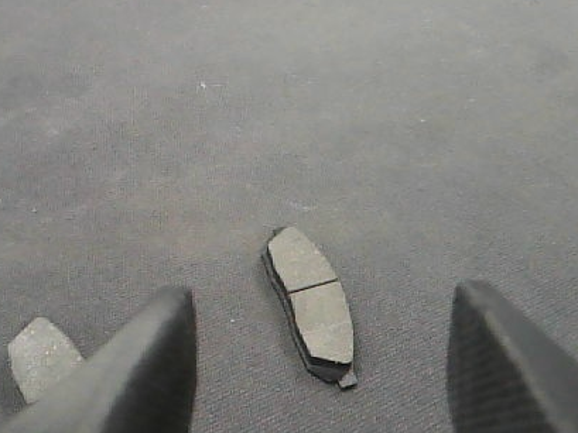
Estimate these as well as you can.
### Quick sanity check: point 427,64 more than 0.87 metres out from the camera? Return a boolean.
false

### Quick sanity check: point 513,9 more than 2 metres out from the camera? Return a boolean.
false

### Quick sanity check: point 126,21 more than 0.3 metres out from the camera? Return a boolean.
true

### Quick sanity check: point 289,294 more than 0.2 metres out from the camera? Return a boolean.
true

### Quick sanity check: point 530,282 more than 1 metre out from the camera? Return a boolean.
false

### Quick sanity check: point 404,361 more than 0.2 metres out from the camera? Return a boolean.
true

